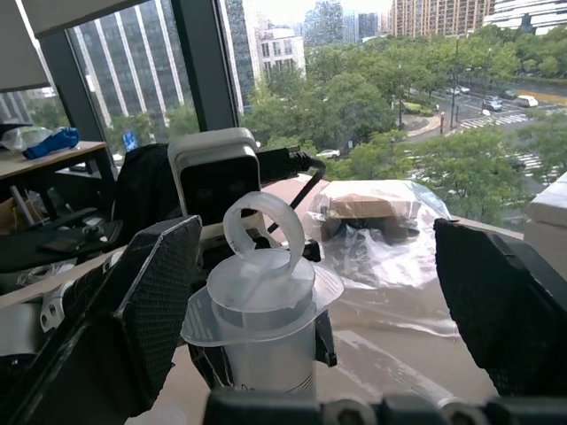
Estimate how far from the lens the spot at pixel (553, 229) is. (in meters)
~0.289 meters
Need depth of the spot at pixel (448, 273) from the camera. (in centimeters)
~9.1 centimeters
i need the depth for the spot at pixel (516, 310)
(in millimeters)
~67 millimeters
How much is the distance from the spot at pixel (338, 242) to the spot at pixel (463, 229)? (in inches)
~17.7 inches
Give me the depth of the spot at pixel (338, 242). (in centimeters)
~53.1 centimeters
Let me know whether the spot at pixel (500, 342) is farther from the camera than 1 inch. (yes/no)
Yes
